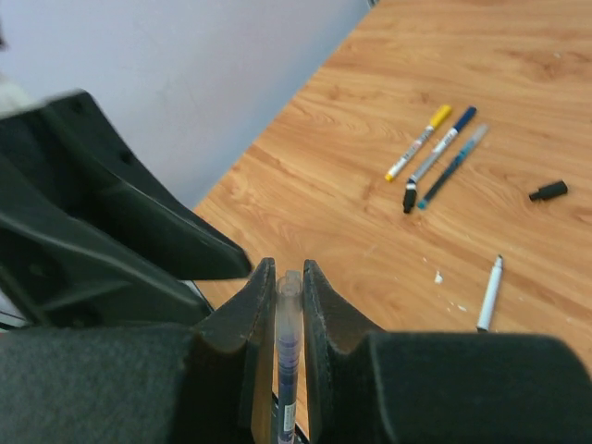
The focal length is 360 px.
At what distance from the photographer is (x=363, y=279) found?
1.474ft

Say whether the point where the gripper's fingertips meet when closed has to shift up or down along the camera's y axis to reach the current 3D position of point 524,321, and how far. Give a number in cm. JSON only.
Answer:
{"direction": "down", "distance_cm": 7.7}

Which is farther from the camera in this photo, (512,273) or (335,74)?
(335,74)

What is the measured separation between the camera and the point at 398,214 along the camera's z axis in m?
0.474

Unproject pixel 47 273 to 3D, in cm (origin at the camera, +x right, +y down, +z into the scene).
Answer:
(-10.4, 2.3, 15.0)

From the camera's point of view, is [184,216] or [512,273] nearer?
[184,216]

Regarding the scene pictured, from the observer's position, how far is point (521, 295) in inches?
13.79

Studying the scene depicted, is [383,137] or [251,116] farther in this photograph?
[251,116]

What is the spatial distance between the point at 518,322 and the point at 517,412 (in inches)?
14.80

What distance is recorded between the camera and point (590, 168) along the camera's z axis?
14.92 inches

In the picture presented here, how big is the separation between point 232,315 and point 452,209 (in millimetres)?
409

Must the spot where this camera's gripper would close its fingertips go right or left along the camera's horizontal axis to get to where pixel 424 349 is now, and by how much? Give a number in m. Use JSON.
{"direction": "right", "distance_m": 0.018}

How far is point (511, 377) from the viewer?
0.031 metres

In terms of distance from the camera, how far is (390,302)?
41.5 centimetres

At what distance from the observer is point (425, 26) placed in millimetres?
657

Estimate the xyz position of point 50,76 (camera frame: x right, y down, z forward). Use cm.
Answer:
(-38.4, -22.7, 56.2)

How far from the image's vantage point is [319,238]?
0.521 meters

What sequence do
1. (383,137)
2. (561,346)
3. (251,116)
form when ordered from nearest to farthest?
(561,346), (383,137), (251,116)

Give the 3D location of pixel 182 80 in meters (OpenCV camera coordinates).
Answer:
(-0.210, -0.265, 0.679)

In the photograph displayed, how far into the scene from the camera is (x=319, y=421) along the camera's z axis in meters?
0.070

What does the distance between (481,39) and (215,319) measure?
0.652m

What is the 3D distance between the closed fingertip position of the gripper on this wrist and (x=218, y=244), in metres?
0.026

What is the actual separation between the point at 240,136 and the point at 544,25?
1.853 feet

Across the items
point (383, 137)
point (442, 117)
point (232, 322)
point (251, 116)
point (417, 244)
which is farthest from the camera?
point (251, 116)

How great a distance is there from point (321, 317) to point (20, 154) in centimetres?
15.1

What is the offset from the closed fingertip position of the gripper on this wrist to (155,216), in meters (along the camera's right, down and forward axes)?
(-0.055, -0.021, 0.011)

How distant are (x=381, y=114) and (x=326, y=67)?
0.750ft
